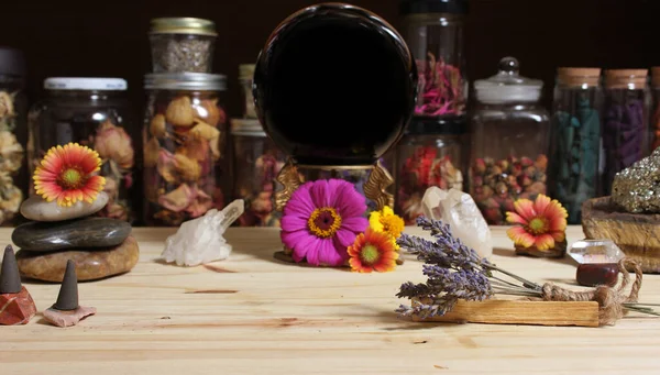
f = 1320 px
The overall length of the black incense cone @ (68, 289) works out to 1.1 inches.
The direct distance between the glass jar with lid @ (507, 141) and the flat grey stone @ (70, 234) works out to 16.0 inches.
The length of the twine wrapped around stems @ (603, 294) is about 2.2 inches.
